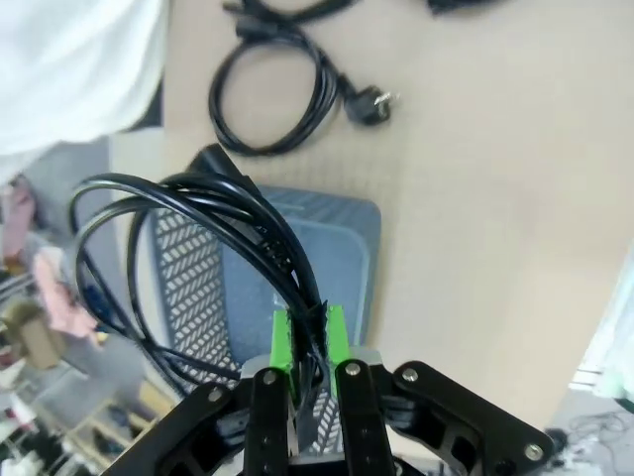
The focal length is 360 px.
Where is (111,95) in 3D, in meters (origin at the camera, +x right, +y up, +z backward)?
(-0.274, 0.196, -0.394)

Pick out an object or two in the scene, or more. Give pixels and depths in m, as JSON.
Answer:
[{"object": "basket", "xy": [341, 258], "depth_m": 0.415}]

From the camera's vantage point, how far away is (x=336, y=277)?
427mm

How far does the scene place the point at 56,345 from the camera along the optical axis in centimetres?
242.8

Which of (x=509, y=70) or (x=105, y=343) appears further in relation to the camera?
(x=105, y=343)

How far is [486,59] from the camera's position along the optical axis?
0.293 m

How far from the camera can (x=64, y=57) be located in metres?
0.325

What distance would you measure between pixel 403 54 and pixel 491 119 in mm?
109

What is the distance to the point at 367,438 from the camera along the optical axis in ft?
0.256

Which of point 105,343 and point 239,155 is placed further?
point 105,343

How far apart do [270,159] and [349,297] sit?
187 mm

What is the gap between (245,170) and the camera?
0.419 metres

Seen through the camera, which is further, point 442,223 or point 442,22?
point 442,223

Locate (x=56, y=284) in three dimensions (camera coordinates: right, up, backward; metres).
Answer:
(-1.648, -0.257, -1.837)

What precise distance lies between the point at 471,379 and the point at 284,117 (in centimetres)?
39.5

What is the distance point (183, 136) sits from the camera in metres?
0.432

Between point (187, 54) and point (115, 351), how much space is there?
98.14 inches

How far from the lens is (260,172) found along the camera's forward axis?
0.414 metres
